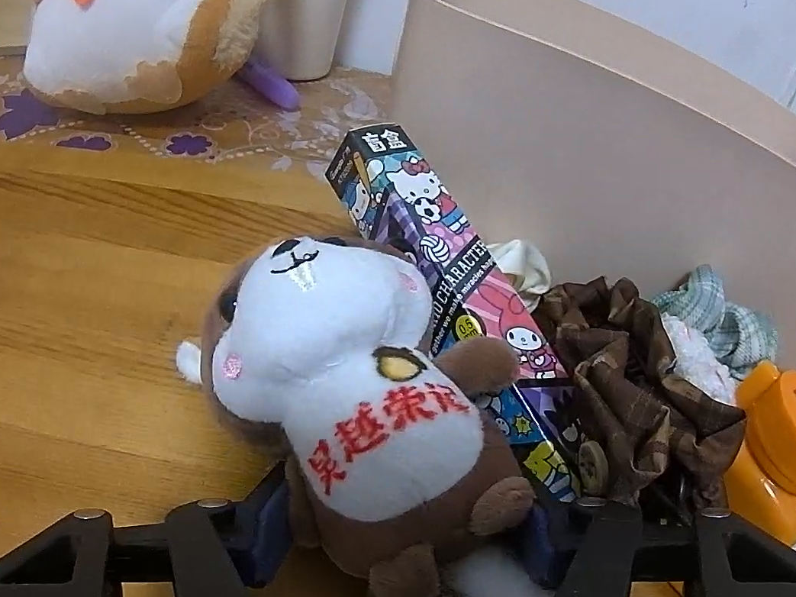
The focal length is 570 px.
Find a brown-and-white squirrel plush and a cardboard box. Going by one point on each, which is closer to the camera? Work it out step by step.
Brown-and-white squirrel plush: at (309, 359), depth ≈ 12.1 cm
Cardboard box: at (398, 204), depth ≈ 16.1 cm
Comparison: 12.1 < 16.1
Answer: brown-and-white squirrel plush
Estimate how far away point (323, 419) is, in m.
0.12
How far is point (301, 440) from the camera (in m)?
0.12
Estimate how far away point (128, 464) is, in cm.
15.9
